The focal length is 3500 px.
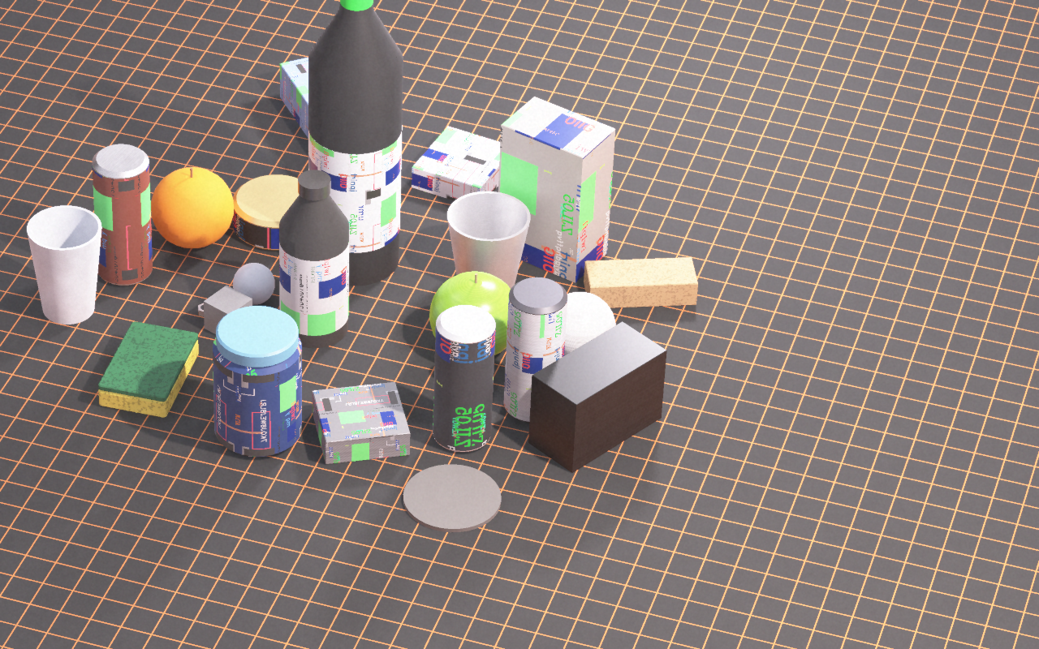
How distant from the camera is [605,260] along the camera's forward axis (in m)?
3.40

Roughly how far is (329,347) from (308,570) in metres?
0.31

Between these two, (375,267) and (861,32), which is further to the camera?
(861,32)

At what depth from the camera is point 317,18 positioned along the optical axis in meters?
3.71

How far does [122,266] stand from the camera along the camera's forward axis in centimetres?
332.0

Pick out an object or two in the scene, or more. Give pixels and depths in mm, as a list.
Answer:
- box (458, 165): 3468 mm
- coaster (452, 498): 3111 mm

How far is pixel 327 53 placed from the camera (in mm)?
3213

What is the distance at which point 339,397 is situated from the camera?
3179mm

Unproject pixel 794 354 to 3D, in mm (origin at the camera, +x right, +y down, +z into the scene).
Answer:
(259, 28, 3297)

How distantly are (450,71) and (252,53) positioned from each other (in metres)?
0.21

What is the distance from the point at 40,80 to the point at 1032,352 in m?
1.06

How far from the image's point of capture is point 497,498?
3113 millimetres

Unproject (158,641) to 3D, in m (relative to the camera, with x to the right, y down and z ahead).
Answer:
(-0.305, 0.268, 2.960)

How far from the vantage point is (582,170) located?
328.7cm

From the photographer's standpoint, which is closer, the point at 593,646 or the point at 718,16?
the point at 593,646

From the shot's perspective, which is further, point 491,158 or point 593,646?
point 491,158

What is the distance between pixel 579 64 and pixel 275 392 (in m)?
0.71

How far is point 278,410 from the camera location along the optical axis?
3116mm
